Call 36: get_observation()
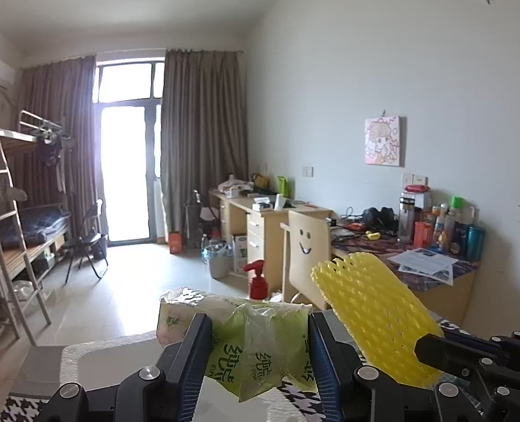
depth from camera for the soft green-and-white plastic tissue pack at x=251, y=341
0.10 m.
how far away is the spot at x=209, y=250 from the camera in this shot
2.63 m.
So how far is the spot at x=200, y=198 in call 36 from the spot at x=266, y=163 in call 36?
0.91 m.
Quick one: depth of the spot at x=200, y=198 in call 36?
3.40 m.
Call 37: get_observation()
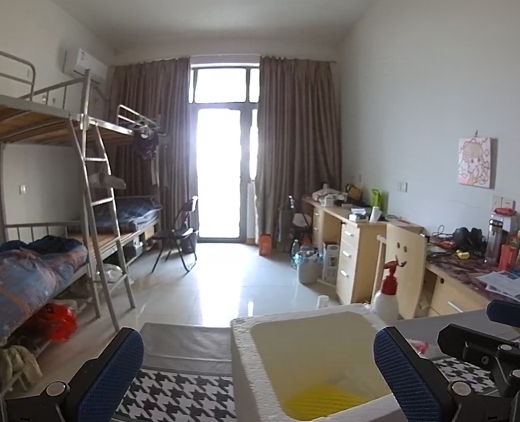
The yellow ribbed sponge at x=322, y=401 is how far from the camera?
0.28 m.
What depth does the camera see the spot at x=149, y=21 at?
2.85 m.
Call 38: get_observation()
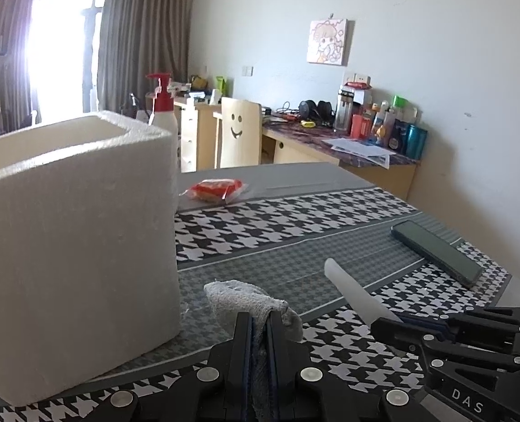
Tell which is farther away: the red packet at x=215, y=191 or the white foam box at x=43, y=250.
The red packet.
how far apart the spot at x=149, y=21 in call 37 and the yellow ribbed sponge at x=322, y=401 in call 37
4.07 m.
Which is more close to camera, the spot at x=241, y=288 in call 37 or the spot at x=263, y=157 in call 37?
The spot at x=241, y=288 in call 37.
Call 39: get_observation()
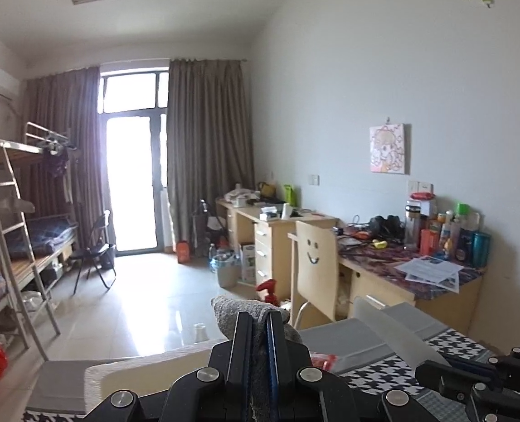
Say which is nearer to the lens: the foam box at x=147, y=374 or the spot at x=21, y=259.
The foam box at x=147, y=374.
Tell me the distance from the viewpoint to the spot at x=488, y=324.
0.89 m.
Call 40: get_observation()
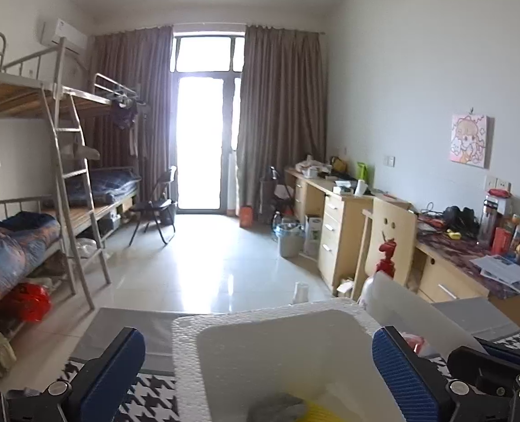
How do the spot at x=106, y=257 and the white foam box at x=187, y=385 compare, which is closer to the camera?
The white foam box at x=187, y=385.
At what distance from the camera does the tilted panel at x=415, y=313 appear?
0.14 m.
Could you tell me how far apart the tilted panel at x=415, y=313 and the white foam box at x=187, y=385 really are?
0.15 m.
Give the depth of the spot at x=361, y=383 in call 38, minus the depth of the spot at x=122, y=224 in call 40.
-3.02 m.
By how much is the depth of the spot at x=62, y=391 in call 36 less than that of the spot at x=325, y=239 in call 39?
1.14 m.
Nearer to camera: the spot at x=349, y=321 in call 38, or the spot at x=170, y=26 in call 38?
The spot at x=349, y=321 in call 38.
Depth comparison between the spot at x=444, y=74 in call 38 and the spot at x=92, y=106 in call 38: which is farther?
The spot at x=92, y=106 in call 38.
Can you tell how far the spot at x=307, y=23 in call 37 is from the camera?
3.09 m.
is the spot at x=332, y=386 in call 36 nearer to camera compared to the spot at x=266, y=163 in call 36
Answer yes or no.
Yes.
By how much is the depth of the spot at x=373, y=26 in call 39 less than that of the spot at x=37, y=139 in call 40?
0.81 m.
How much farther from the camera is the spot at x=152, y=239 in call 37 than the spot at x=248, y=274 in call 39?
0.44 m.
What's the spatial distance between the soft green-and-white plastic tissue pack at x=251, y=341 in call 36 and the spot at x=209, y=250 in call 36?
2.60 m.
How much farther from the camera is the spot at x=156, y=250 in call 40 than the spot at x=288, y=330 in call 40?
2.37 m.
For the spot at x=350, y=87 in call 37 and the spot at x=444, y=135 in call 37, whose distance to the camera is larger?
The spot at x=350, y=87 in call 37.
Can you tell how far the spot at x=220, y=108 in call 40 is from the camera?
3.64 m.
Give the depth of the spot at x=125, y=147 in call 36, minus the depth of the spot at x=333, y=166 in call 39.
1.31 m.
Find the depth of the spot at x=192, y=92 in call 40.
3.53 m.
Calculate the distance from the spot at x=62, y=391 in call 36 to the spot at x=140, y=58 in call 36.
4.19 m.
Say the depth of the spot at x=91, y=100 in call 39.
3.06 m.
